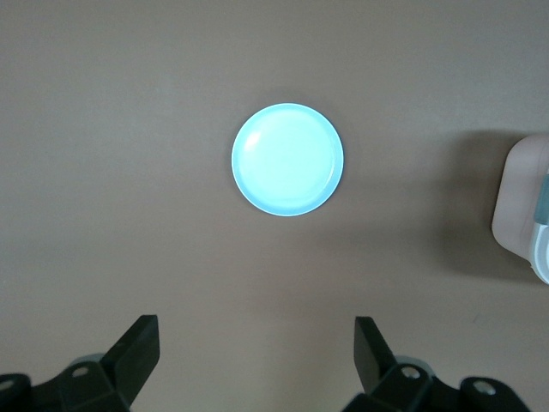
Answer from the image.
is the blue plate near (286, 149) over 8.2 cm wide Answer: Yep.
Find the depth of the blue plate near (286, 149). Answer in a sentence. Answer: The z-distance from the camera to the blue plate near (286, 149) is 562 mm.
